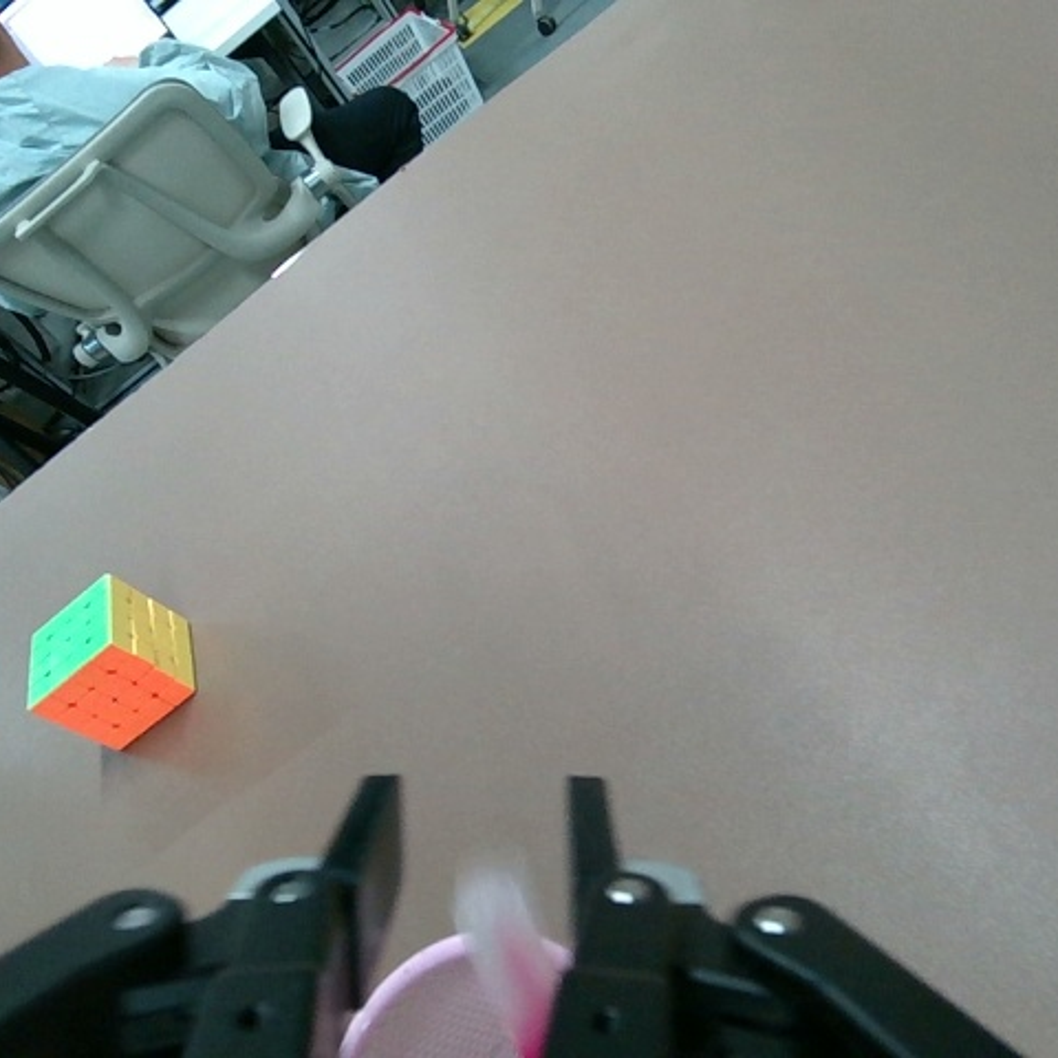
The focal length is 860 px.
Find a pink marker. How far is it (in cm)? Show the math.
Position in the image: (510, 951)
Edges: (479, 976), (552, 941)
Apparent size = √((552 - 479)² + (976 - 941)²) = 81 px
Actual size ≈ 2.0 cm
Depth = focal length × actual size / apparent size = 860 × 2.0 / 81 = 21.2 cm
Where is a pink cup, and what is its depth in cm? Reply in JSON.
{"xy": [461, 1003], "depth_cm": 22.4}
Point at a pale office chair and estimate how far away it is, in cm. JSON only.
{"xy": [153, 210], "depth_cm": 137.6}
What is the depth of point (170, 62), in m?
1.48
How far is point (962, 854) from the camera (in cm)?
24.7
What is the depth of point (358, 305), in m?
0.63
